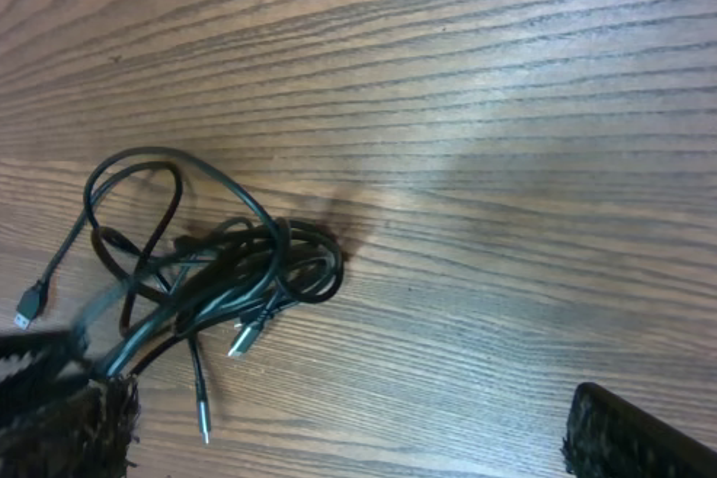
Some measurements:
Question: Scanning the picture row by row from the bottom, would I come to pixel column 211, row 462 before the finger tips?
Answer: yes

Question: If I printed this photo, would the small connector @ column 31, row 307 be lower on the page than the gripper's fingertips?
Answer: no

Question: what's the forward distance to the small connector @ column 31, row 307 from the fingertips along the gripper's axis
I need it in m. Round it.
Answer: 0.26 m

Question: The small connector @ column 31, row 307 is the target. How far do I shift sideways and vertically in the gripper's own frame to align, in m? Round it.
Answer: 0.28 m left; 0.15 m down

